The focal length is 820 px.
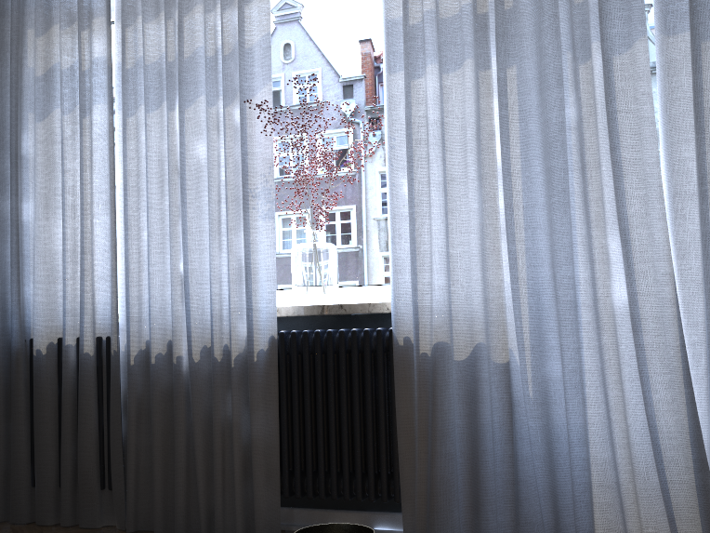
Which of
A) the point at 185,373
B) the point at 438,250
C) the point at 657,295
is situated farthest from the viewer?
the point at 185,373

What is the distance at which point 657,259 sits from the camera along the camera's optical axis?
251cm

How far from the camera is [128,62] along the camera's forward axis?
317 cm

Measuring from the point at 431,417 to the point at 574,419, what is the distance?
471 millimetres

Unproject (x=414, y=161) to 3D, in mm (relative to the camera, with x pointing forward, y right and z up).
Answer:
(2774, 198, 352)

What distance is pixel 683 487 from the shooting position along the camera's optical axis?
7.90 ft

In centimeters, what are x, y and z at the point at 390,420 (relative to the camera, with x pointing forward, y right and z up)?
(290, 13, -54)

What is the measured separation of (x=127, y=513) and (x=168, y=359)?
1.94 ft

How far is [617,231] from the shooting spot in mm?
2582

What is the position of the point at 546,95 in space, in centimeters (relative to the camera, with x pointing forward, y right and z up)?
(264, 61, 54)

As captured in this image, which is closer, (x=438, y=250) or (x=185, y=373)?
(x=438, y=250)

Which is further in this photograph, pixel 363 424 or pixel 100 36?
pixel 100 36

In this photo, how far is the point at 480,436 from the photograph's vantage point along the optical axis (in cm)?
269

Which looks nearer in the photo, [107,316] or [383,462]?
[383,462]

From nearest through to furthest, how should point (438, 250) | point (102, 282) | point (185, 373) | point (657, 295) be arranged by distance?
point (657, 295) → point (438, 250) → point (185, 373) → point (102, 282)

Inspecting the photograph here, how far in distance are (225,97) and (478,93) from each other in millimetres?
924

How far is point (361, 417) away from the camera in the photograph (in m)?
2.89

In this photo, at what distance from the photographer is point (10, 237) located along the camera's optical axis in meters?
3.36

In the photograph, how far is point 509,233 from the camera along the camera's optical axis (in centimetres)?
265

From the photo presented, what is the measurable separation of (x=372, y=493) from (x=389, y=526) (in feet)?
0.67

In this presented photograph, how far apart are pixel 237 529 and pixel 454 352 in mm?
1015

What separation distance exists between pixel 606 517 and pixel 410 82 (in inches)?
60.3

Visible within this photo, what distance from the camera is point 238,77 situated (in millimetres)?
3072
